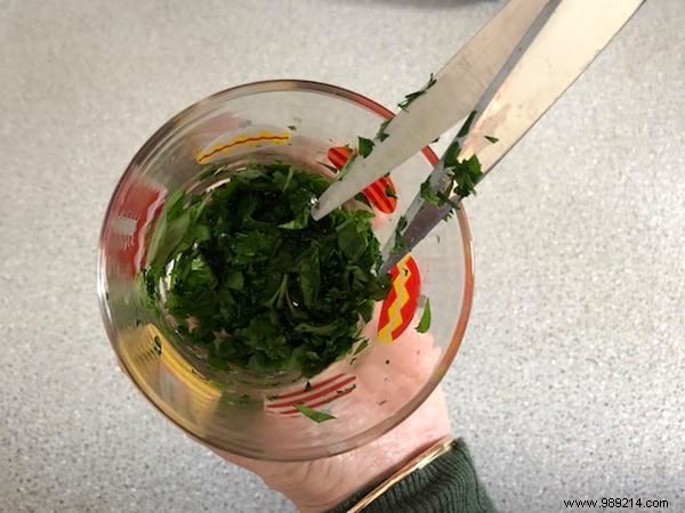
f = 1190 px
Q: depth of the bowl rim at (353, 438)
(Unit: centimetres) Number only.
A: 25.9
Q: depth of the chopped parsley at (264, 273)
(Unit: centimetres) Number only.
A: 27.2
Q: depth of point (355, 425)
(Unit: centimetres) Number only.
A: 26.1
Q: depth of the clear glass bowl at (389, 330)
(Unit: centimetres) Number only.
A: 27.0
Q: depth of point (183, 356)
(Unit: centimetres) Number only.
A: 27.0
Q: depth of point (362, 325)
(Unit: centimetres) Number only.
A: 27.3
